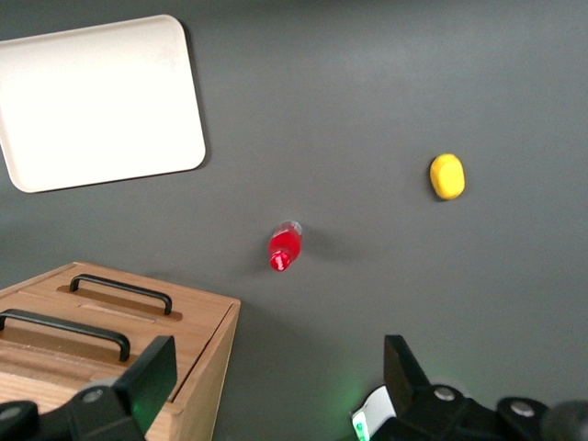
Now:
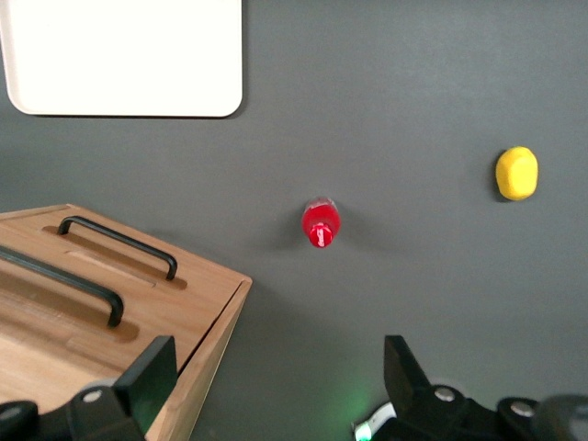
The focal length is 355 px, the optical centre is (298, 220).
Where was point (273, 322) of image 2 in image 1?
[265, 335]
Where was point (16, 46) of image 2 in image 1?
[12, 138]
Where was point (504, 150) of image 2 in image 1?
[434, 158]
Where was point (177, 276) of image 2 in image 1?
[174, 310]
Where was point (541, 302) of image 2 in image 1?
[493, 281]
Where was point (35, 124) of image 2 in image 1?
[36, 200]
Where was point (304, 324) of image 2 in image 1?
[292, 332]
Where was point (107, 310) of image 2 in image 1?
[117, 349]
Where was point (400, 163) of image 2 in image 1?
[348, 183]
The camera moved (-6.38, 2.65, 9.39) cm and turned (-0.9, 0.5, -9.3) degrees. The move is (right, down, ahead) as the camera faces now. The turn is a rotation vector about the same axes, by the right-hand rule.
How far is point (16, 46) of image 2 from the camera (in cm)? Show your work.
Match in image 1: (12, 138)
Lens distortion: small
Corrected for the turn = (12, 138) rotated by (0.9, -0.5, 9.3) degrees = (23, 86)
Parallax in y = 86 − 46 = 40 px
Pixels from centre = 86 − 220 = -134 px
Depth = (focal length × move down − pixels from centre × move ahead) / parallax = (355 × 2.65 − (-134) × 9.39) / 40 = (940.75 − (-1258.26)) / 40 = 2199.01 / 40 = 55.0 cm
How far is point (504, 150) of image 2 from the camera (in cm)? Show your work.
Match in image 1: (434, 158)
Lens distortion: small
Corrected for the turn = (434, 158) rotated by (0.9, -0.5, 9.3) degrees = (439, 175)
Parallax in x = 439 − 504 = -65 px
Pixels from centre = 439 − 298 = 141 px
Depth = (focal length × move right − pixels from centre × move ahead) / parallax = (355 × (-6.38) − 141 × 9.39) / (-65) = (-2264.9 − 1323.99) / (-65) = -3588.89 / (-65) = 55.2 cm
